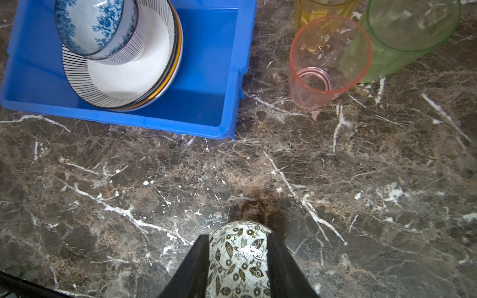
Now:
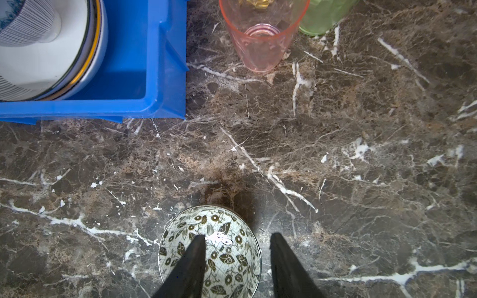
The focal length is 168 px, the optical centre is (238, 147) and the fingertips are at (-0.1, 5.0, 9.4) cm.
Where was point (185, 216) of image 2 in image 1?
[228, 226]
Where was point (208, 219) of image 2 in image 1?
[243, 232]
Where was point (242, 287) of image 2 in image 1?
out of view
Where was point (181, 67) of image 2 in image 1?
[239, 97]
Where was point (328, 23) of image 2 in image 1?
[376, 76]
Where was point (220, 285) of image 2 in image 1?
[249, 295]
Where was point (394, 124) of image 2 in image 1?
[431, 175]
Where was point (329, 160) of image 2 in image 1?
[362, 197]
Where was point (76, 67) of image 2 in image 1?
[156, 87]
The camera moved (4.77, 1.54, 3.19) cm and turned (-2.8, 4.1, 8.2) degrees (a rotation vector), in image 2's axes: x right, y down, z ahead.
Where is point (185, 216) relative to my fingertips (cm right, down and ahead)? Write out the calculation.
Same point in image 1: (228, 226)
Lens distortion: small
Corrected for the turn = (228, 226) rotated by (2.8, -4.1, -8.2) degrees = (227, 218)
Shift in x = 227 - 185 = 42 px
Pixels from centre = 227 - 238 = -11 px
Depth = (focal length * move right - pixels from centre * move ahead) / shift = (168 * 4.77 - (-11) * 3.19) / 42 = (801.36 - (-35.09)) / 42 = 836.45 / 42 = 19.9 cm
Right of the camera ≈ -6.3 cm
Down from the camera ≈ 7.7 cm
Offset = (right, down, depth) - fingertips = (-6.3, 7.7, 19.9) - (-0.1, 5.0, 9.4) = (-6.2, 2.7, 10.5) cm
Between the fingers? no
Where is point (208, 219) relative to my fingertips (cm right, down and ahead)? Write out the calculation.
Same point in image 1: (243, 232)
Lens distortion: small
Corrected for the turn = (243, 232) rotated by (2.8, -4.1, -8.2) degrees = (242, 221)
Shift in x = 242 - 208 = 34 px
Pixels from centre = 242 - 238 = 4 px
Depth = (focal length * move right - pixels from centre * move ahead) / shift = (168 * 4.77 - 4 * 3.19) / 34 = (801.36 - 12.76) / 34 = 788.6 / 34 = 23.2 cm
Right of the camera ≈ -4.2 cm
Down from the camera ≈ 9.3 cm
Offset = (right, down, depth) - fingertips = (-4.2, 9.3, 23.2) - (-0.1, 5.0, 9.4) = (-4.1, 4.3, 13.8) cm
Between the fingers? no
